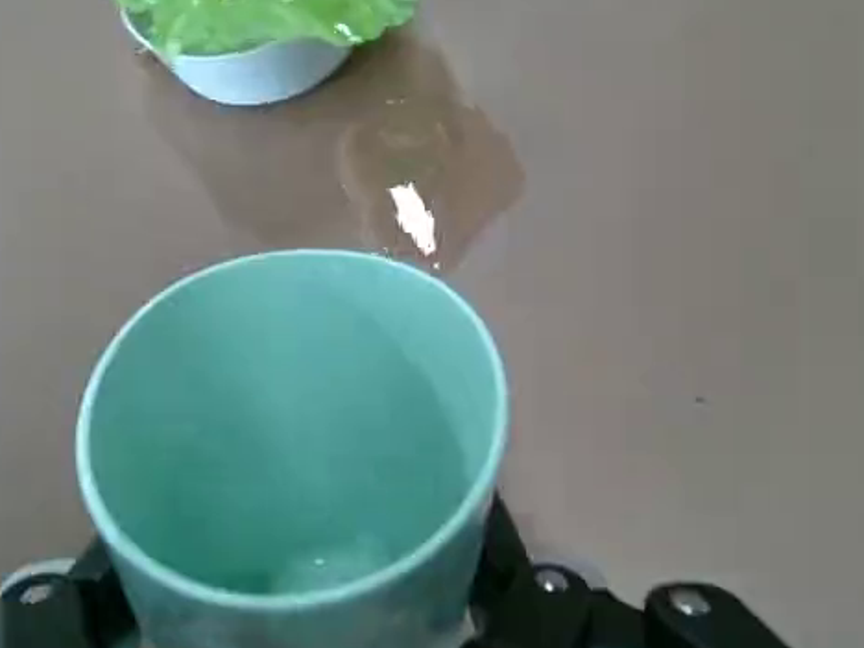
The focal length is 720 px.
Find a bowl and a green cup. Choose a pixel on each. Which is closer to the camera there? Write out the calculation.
Bowl: at (279, 71), depth ≈ 31.6 cm
Green cup: at (292, 423), depth ≈ 15.5 cm
Depths: 15.5 < 31.6
Answer: green cup
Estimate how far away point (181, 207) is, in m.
0.32
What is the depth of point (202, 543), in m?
0.15
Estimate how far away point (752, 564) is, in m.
0.21
